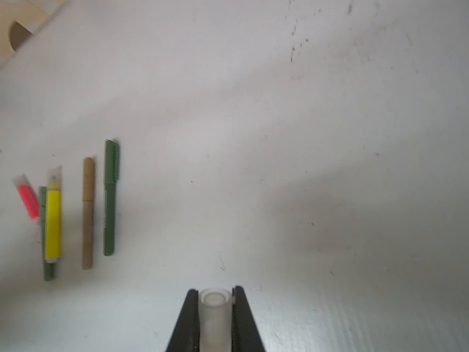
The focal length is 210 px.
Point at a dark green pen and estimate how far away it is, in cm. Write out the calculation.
Pixel: (110, 198)
Edges: (109, 255), (112, 140)
Size in the image = sqrt((112 - 109)^2 + (255 - 140)^2) = 115 px
True size ≈ 13.6 cm
Depth = focal length * true size / size in the image = 210 * 13.6 / 115 = 24.8 cm
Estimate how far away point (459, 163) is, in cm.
13.3
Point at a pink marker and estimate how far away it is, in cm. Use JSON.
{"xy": [28, 200], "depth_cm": 34.3}
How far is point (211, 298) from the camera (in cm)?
8.8
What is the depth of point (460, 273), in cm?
12.3
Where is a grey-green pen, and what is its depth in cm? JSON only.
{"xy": [45, 231], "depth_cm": 29.8}
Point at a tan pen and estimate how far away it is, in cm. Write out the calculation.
Pixel: (88, 212)
Edges: (87, 269), (89, 157)
Size in the image = sqrt((89 - 87)^2 + (269 - 157)^2) = 112 px
True size ≈ 13.7 cm
Depth = focal length * true size / size in the image = 210 * 13.7 / 112 = 25.7 cm
